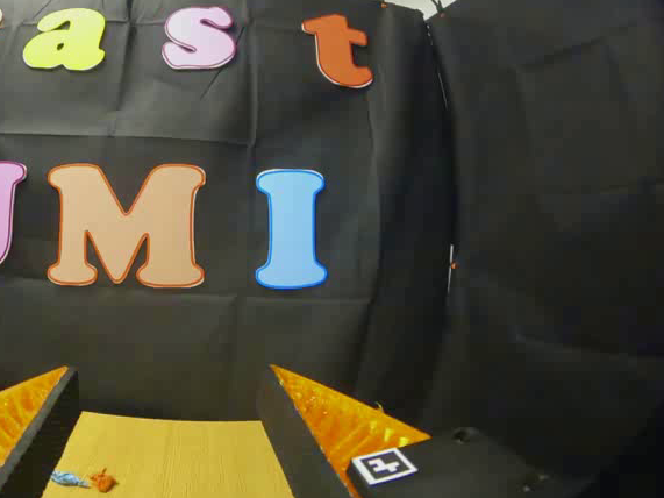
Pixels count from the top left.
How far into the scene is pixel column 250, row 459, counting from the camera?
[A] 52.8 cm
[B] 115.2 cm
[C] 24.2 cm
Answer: A
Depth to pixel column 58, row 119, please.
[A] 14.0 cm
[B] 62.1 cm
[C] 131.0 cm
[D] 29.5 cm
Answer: B
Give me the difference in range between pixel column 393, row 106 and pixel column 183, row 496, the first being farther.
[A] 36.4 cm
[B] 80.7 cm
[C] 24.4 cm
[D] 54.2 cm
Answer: D
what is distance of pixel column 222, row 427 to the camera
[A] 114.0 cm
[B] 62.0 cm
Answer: B
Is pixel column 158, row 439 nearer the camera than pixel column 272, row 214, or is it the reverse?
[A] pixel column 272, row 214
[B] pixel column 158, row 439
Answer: B
